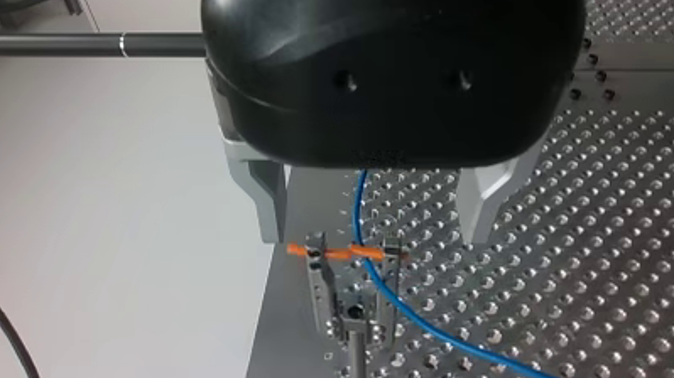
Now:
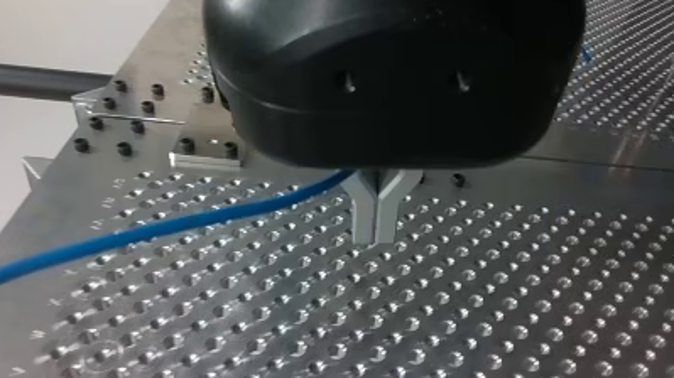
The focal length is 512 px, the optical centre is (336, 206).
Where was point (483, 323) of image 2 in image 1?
[636, 198]
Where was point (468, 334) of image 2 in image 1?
[625, 206]
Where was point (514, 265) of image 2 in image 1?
[658, 158]
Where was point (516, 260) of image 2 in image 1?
[660, 154]
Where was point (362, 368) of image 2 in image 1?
[551, 228]
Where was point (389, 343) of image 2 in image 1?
[567, 213]
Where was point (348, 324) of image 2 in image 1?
[537, 202]
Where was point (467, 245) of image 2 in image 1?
[619, 145]
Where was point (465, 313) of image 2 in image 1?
[621, 192]
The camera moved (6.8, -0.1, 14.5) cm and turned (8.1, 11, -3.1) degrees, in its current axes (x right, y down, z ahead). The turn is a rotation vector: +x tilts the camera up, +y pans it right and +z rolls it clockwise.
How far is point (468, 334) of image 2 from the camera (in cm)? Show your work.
In image 1: (625, 206)
Lens distortion: small
Corrected for the turn = (625, 206) rotated by (-8.1, -11, 3.1) degrees = (507, 288)
Shift in y = 288 - 334 = -46 px
Pixels from centre = 288 - 206 = 82 px
Depth = (focal length * move down - pixels from centre * move ahead) / shift = (512 * (-0.1) - 82 * 14.5) / (-46) = (-51.2 - 1189) / (-46) = -1240.2 / (-46) = 27.0 cm
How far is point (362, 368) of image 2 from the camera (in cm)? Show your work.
In image 1: (551, 228)
Lens distortion: small
Corrected for the turn = (551, 228) rotated by (-8.1, -11, 3.1) degrees = (442, 307)
Shift in x = 442 - 362 = 80 px
Pixels from centre = 442 - 336 = 106 px
Depth = (focal length * move right - pixels from centre * move ahead) / shift = (512 * 6.8 - 106 * 14.5) / 80 = (3481.6 - 1537) / 80 = 1944.6 / 80 = 24.3 cm
